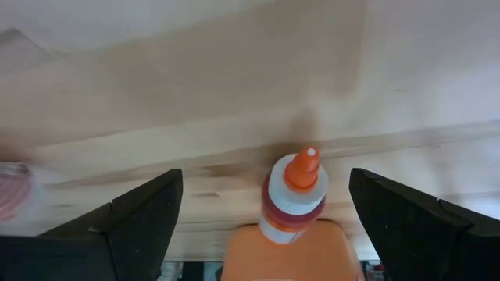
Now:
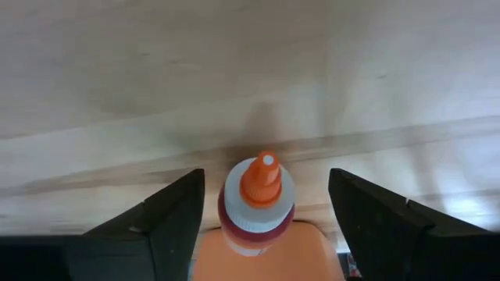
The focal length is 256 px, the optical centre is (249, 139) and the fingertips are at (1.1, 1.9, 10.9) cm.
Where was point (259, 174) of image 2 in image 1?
[303, 162]
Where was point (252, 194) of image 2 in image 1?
[295, 180]
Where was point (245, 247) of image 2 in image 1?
[285, 228]
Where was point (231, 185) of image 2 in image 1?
[275, 175]
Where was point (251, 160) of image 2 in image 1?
[291, 155]
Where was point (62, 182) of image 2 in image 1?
[130, 174]
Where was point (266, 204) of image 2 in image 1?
[305, 189]
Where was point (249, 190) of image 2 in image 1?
[292, 176]
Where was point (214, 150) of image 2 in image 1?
[259, 147]
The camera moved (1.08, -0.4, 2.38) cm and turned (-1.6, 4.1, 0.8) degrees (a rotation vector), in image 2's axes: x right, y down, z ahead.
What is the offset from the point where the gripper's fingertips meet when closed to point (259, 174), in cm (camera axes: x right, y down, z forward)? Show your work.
Match in image 1: (303, 162)
Lens distortion: small
With the camera's turn undone = (303, 162) rotated by (1.6, -4.1, -0.8) degrees = (284, 154)
Disparity in x = 284 − 259 = 25 px
Pixels from centre = 284 − 249 = 35 px
Depth = (focal length × move right − pixels from centre × move ahead) / disparity = (256 × 1.08 − 35 × 2.38) / 25 = (276.48 − 83.3) / 25 = 193.18 / 25 = 7.7 cm
Right of the camera = (x − centre x) × depth / focal length = (259 − 249) × 7.7 / 256 = 0.3 cm
Down from the camera = (y − centre y) × depth / focal length = (174 − 139) × 7.7 / 256 = 1.1 cm
From the fingertips = (right, down, depth) − fingertips = (0.3, 1.1, 7.7) − (1.1, 1.9, 10.9) = (-0.8, -0.8, -3.2) cm
Is that point where the fingertips would close? no
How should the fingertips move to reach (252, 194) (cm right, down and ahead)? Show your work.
Match in image 1: (295, 180)
Lens distortion: small
With the camera's turn undone = (295, 180) rotated by (1.6, -4.1, -0.8) degrees = (277, 172)
Disparity in x = 277 − 252 = 25 px
Pixels from centre = 277 − 249 = 28 px
Depth = (focal length × move right − pixels from centre × move ahead) / disparity = (256 × 1.08 − 28 × 2.38) / 25 = (276.48 − 66.64) / 25 = 209.84 / 25 = 8.4 cm
Right of the camera = (x − centre x) × depth / focal length = (252 − 249) × 8.4 / 256 = 0.1 cm
Down from the camera = (y − centre y) × depth / focal length = (194 − 139) × 8.4 / 256 = 1.8 cm
From the fingertips = (right, down, depth) − fingertips = (0.1, 1.8, 8.4) − (1.1, 1.9, 10.9) = (-1.0, -0.1, -2.5) cm
Is that point where the fingertips would close? yes
